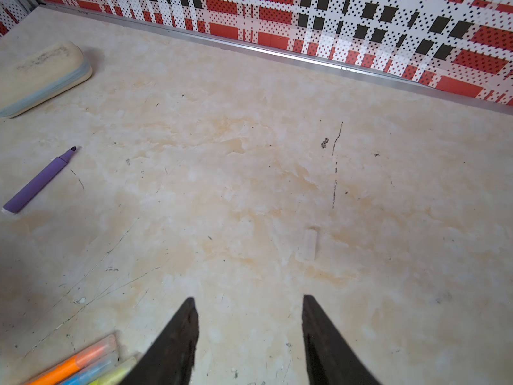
The uncapped purple pen near [40, 181] is located 39.2 centimetres from the end effector's fingertips.
